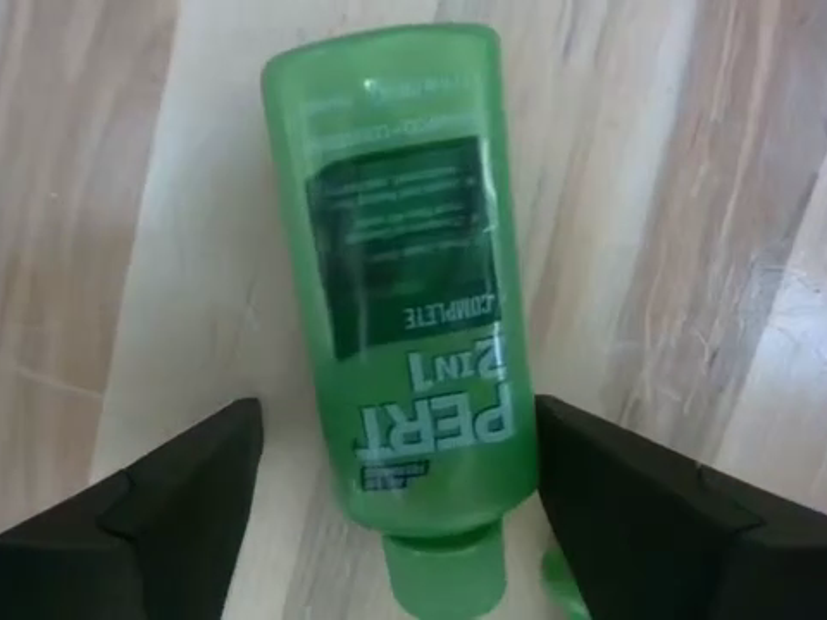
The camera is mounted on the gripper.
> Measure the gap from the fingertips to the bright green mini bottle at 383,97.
5.9 centimeters
